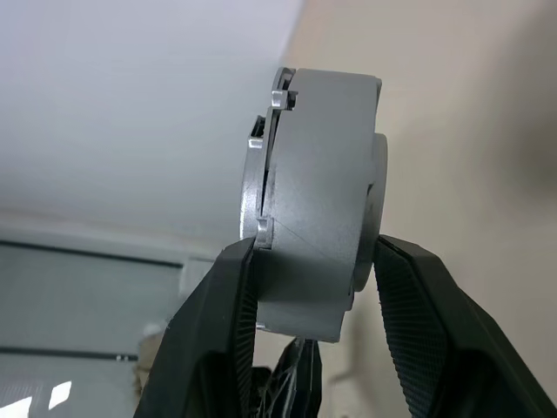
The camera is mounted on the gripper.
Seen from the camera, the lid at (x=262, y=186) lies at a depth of 90 mm.
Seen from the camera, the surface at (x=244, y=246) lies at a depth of 87 mm.
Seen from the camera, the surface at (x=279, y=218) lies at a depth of 86 mm.
